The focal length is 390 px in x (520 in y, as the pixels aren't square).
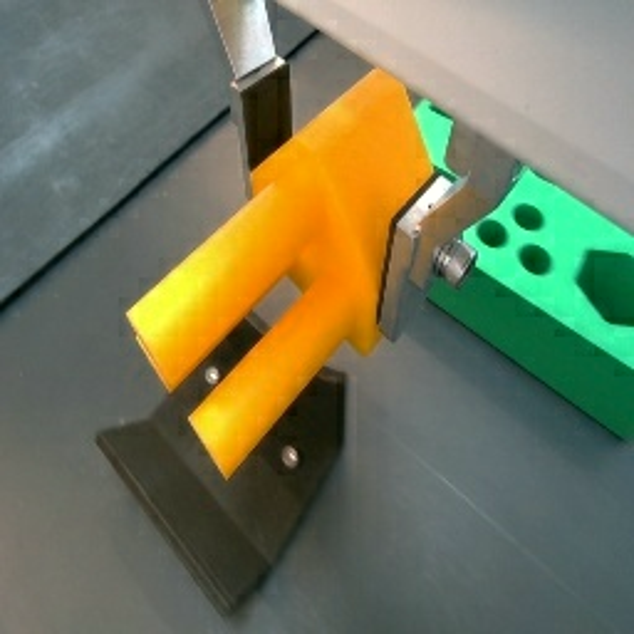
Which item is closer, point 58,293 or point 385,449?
point 385,449

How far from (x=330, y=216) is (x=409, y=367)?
7.16 inches

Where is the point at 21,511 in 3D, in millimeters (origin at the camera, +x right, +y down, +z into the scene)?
(-196, 99, 260)

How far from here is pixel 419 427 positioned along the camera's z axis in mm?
271

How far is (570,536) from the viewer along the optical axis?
0.235 metres

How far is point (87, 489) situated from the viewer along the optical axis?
26.4 centimetres

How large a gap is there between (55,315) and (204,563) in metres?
0.227

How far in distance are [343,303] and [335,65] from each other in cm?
41.1

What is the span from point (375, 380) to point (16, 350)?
0.294 m

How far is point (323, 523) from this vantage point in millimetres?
246

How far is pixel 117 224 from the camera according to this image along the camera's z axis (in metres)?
0.377

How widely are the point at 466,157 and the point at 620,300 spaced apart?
0.860ft

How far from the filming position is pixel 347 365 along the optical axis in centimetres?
29.5

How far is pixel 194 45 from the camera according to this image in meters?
0.429

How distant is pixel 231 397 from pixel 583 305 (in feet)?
0.777

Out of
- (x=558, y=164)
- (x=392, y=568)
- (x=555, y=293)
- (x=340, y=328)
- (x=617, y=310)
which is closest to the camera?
(x=558, y=164)

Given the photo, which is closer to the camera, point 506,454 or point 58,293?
point 506,454

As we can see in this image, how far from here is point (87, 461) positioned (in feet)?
0.893

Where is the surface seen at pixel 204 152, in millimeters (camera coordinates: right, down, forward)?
(-115, -135, 420)

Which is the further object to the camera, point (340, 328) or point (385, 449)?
point (385, 449)

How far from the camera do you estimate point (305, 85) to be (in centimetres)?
46.6

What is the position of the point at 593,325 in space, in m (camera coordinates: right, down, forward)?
(0.179, 0.004, 0.241)

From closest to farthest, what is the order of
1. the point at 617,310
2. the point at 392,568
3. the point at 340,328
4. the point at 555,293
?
the point at 340,328, the point at 392,568, the point at 555,293, the point at 617,310
